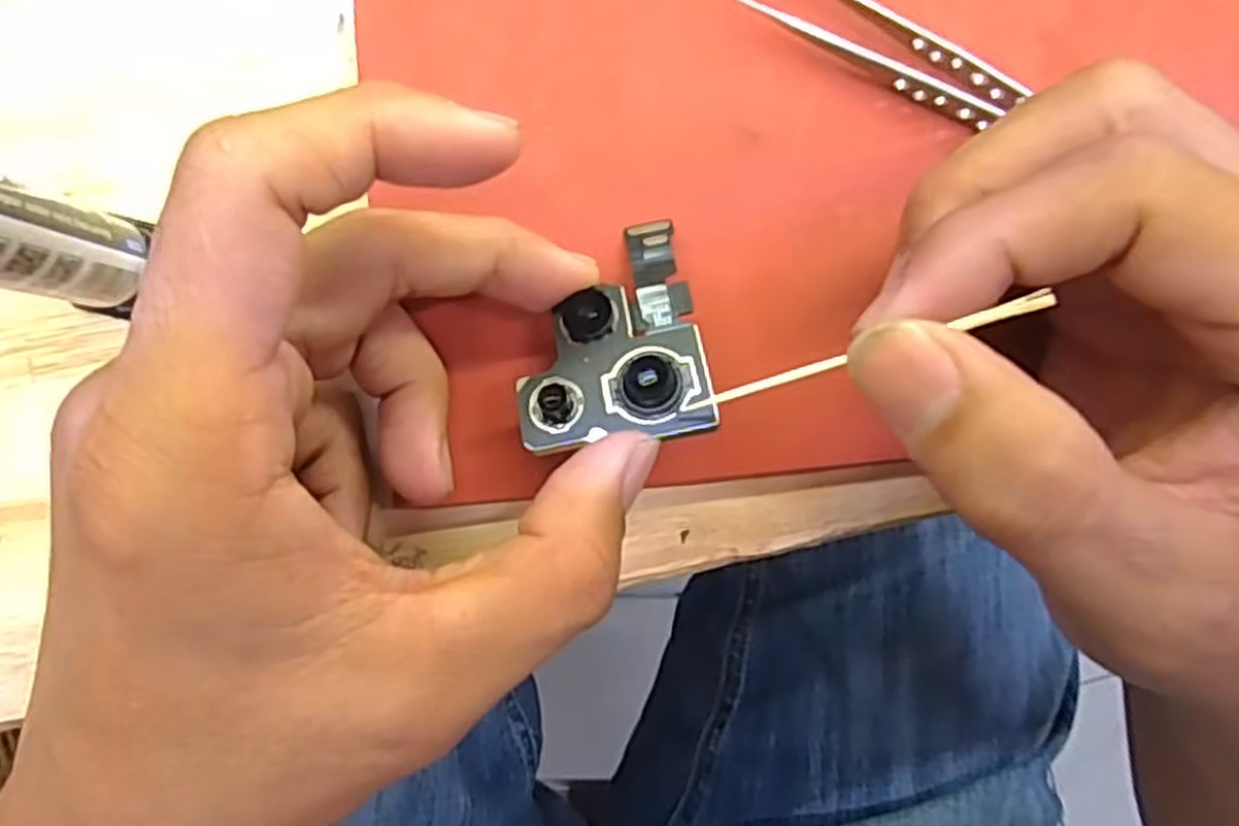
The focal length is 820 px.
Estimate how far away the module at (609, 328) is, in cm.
17.1
